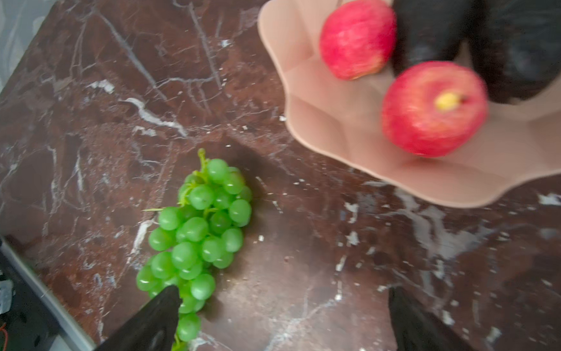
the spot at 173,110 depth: 265 millimetres
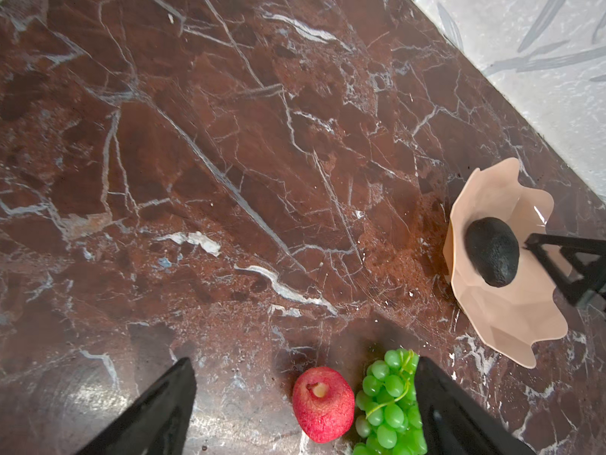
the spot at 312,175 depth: 301 millimetres
